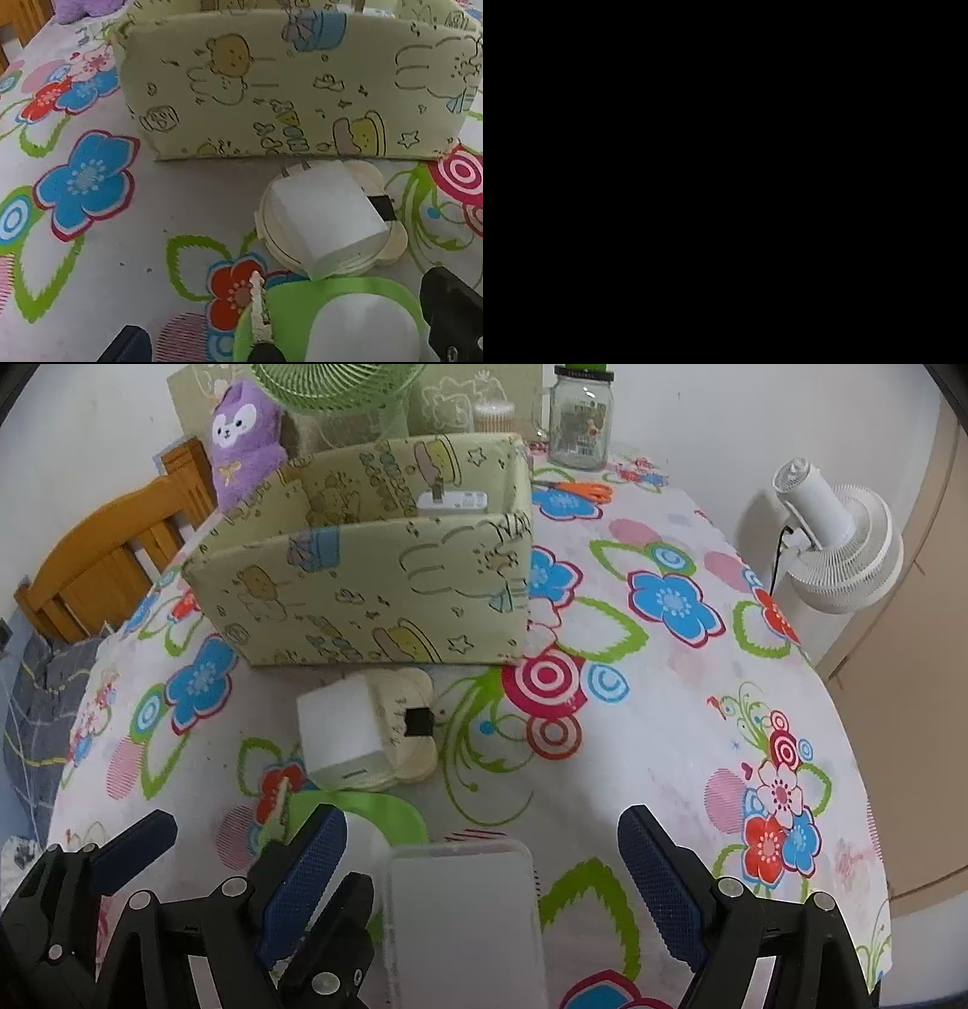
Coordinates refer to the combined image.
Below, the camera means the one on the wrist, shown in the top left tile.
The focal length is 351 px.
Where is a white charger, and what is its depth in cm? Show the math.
Position in the image: (330, 218)
Edge pixels: (301, 172), (353, 260)
Size in pixels = √((353 - 301)² + (260 - 172)²) = 102 px
Physical size ≈ 4.9 cm
Depth = focal length · physical size / size in pixels = 351 · 4.9 / 102 = 16.9 cm
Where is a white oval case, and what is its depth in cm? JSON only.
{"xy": [361, 361], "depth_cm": 13.0}
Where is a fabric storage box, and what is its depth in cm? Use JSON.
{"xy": [301, 82], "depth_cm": 16.4}
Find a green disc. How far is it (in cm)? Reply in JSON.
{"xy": [290, 315], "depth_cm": 15.9}
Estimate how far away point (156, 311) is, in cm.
16.5
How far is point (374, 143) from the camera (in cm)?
20.2
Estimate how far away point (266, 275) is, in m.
0.18
